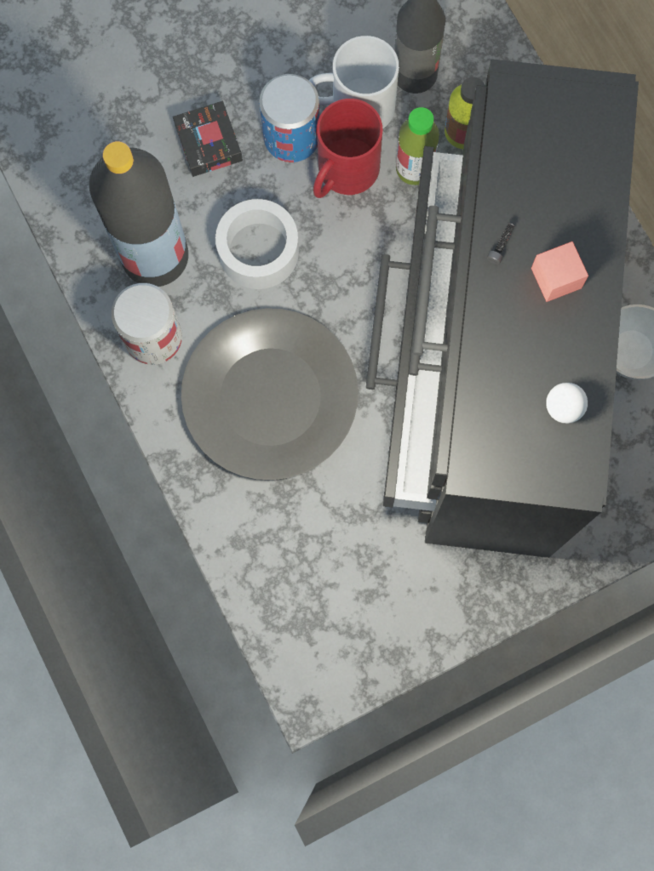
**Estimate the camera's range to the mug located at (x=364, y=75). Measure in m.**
1.81

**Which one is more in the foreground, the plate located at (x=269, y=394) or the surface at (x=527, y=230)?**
surface at (x=527, y=230)

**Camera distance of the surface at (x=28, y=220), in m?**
1.79

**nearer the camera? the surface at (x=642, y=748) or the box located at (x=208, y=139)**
box located at (x=208, y=139)

